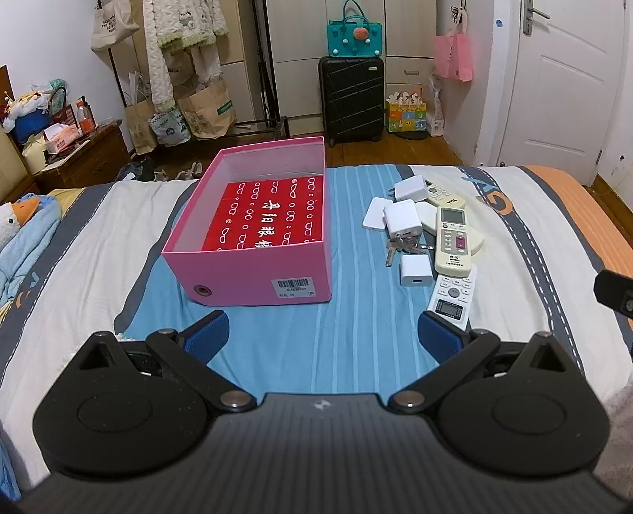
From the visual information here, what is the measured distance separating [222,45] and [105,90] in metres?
0.788

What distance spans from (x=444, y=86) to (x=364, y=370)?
1.846 m

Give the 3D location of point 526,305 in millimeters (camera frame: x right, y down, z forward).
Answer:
(289, 84, 334)

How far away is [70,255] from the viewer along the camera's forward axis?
0.517 meters

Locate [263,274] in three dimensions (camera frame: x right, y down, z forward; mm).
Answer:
(-67, 35, 350)

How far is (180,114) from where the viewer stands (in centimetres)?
147.7

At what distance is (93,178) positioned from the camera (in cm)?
93.5

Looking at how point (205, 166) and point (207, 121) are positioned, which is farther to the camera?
point (205, 166)

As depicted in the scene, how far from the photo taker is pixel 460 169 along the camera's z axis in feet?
2.090

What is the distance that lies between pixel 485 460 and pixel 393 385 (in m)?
0.287

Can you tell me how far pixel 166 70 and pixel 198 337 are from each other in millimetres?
1492

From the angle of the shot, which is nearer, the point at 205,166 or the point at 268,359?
the point at 268,359

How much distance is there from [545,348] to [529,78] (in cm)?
159.1

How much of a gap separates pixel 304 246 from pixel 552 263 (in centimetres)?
41.0

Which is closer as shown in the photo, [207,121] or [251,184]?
[251,184]

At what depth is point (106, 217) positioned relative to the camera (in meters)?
0.608

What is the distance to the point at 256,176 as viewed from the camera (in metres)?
0.564

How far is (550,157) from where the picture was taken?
1275mm

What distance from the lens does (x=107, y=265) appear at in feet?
1.578

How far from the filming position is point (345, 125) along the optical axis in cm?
164.7

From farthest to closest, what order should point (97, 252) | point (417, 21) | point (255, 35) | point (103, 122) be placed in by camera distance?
1. point (255, 35)
2. point (417, 21)
3. point (103, 122)
4. point (97, 252)

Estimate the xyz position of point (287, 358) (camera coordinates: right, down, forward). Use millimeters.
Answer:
(-38, 136, 336)

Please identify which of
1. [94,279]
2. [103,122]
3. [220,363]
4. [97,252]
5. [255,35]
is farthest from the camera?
[255,35]
